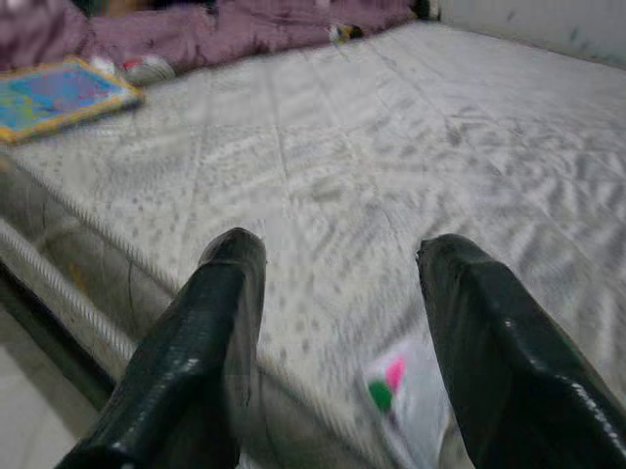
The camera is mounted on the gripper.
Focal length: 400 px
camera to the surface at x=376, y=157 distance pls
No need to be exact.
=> about 517 mm
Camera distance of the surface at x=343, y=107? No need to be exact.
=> about 642 mm
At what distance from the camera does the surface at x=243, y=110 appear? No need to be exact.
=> about 599 mm
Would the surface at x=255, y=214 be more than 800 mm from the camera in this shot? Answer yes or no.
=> no
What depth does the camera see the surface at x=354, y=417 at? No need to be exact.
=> about 243 mm
